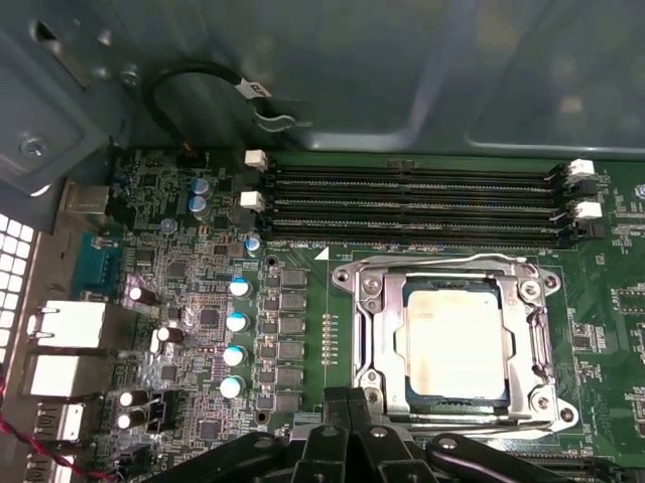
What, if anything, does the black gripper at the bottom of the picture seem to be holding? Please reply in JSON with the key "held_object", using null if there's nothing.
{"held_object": null}

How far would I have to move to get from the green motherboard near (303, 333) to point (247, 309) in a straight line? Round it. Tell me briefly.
About 3 centimeters, straight-line.

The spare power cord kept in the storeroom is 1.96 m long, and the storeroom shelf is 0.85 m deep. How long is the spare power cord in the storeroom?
The spare power cord is 1.96 m long.

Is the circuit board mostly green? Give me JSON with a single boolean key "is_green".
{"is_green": true}

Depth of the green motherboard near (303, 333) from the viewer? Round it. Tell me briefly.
Looks like 17 centimeters.

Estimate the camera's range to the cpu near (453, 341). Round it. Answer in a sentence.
Its depth is about 16 centimeters.

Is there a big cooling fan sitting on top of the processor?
No, there is no fan on top of the processor.

